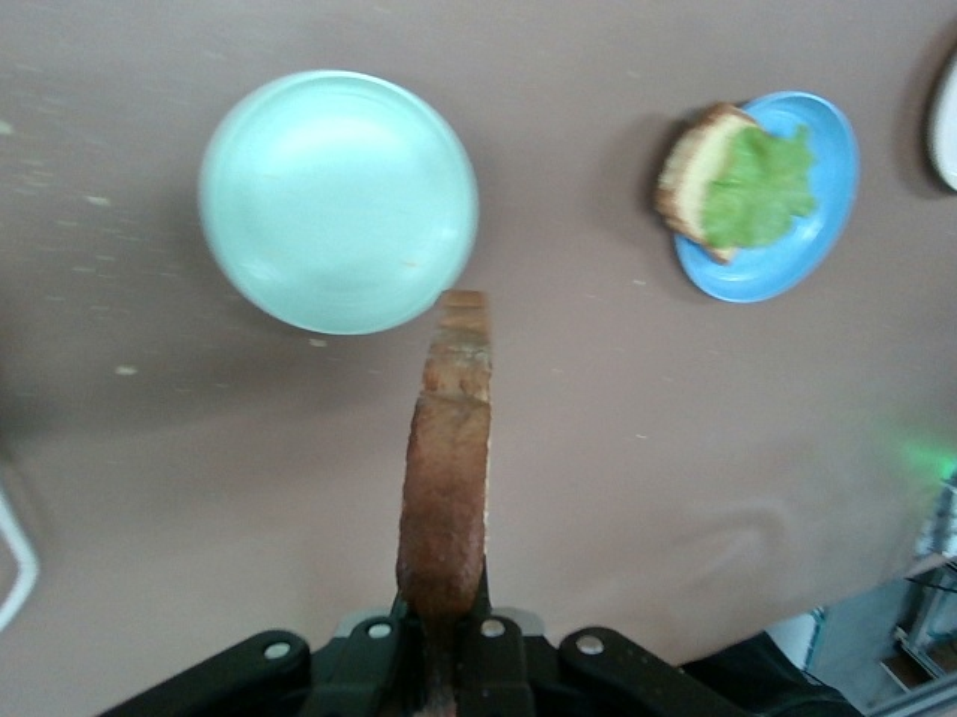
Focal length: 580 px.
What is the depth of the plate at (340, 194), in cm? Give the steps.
Physical span ≈ 19.8 cm
Opposite edges: (338, 70), (338, 333)
Apparent span = 333 - 70 = 263 px
Depth = focal length × physical span / apparent span = 580 × 19.8 / 263 = 43.7 cm
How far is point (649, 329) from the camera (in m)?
0.605
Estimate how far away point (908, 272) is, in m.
0.683
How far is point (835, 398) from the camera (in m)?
0.743
